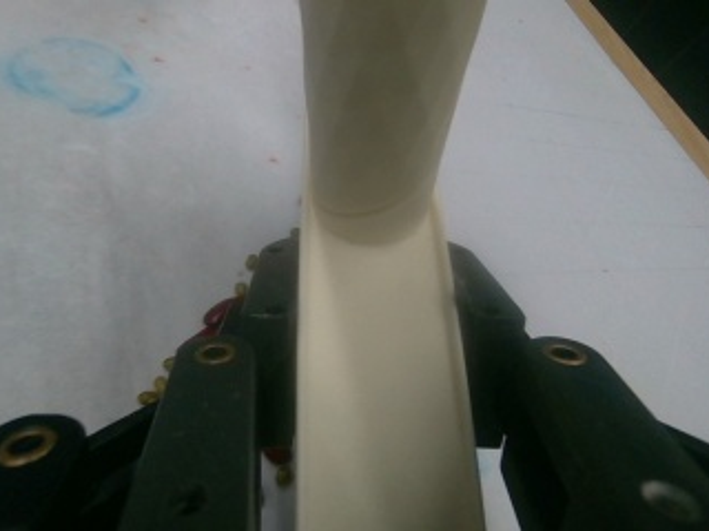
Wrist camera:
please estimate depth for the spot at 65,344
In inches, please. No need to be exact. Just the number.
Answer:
5
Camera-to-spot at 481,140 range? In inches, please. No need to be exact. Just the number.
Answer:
11
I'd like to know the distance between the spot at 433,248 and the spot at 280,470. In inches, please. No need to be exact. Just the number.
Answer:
3
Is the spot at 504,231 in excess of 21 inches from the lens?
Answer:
No
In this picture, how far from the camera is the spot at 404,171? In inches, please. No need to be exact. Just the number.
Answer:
3
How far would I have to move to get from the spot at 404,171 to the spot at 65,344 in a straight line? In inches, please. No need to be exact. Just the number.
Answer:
4
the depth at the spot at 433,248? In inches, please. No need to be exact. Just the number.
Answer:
4
